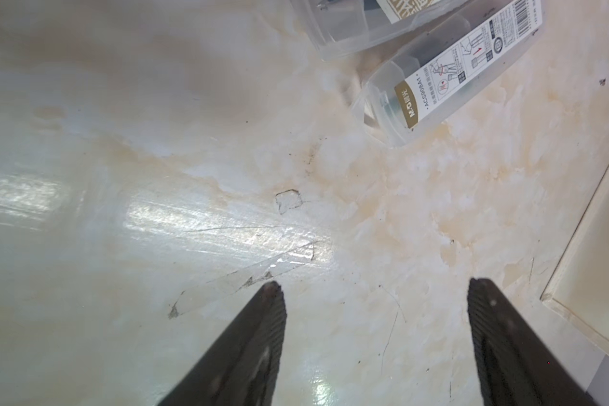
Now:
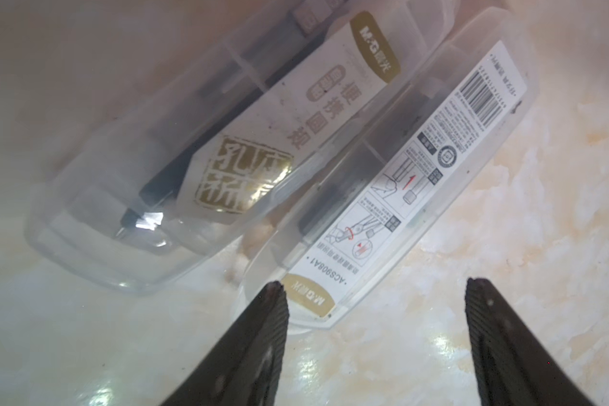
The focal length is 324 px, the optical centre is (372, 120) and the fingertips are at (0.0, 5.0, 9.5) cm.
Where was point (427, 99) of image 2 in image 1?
[497, 1]
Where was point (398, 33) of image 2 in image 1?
out of view
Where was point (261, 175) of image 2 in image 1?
out of view
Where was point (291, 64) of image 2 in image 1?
out of view
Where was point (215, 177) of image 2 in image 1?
out of view
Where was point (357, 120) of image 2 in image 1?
out of view
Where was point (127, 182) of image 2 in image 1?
out of view
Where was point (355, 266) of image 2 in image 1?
[435, 98]
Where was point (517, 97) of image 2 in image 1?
[536, 25]
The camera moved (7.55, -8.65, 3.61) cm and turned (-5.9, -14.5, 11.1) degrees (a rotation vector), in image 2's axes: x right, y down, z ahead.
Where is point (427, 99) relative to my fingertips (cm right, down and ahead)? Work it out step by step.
Same point in image 1: (497, 1)
Lens distortion: small
Corrected for the turn = (497, 1) rotated by (5.9, 14.5, -11.1) degrees = (578, -94)
Shift in y = -94 - 99 = -193 px
Pixels from centre = -94 - 120 = -214 px
Depth = (focal length × move down - pixels from centre × move ahead) / shift = (324 × (-8.65) - (-214) × 3.61) / (-193) = (-2802.6 - (-772.54)) / (-193) = -2030.06 / (-193) = 10.5 cm
Right of the camera = (x - centre x) × depth / focal length = (427 - 372) × 10.5 / 324 = 1.8 cm
Down from the camera = (y - centre y) × depth / focal length = (99 - 120) × 10.5 / 324 = -0.7 cm
Offset = (right, down, depth) - fingertips = (1.8, -0.7, 10.5) - (0.0, 5.0, 9.5) = (1.8, -5.7, 1.0) cm
Is that point where the fingertips would close? no
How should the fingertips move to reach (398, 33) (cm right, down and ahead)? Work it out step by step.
Same point in image 1: out of view, so can't triangulate
Depth ≈ 9.9 cm
Right of the camera ≈ 0.8 cm
Down from the camera ≈ -2.5 cm
Offset = (right, down, depth) - fingertips = (0.8, -2.5, 9.9) - (0.0, 5.0, 9.5) = (0.8, -7.5, 0.4) cm
Is that point where the fingertips would close? no
